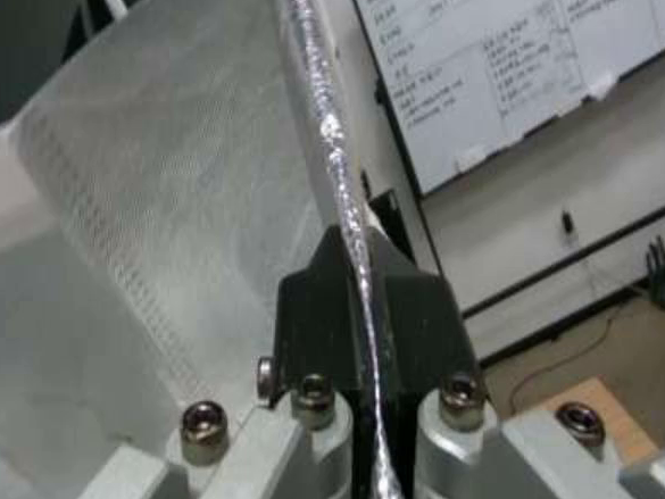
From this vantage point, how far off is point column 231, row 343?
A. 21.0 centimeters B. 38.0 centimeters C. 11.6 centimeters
A
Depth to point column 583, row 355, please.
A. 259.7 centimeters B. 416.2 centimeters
A
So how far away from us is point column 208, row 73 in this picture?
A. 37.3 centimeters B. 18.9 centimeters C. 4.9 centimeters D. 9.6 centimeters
B
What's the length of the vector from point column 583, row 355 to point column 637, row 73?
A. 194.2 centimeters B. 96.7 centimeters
B
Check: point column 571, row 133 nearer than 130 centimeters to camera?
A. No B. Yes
A
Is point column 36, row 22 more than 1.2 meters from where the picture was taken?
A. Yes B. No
B
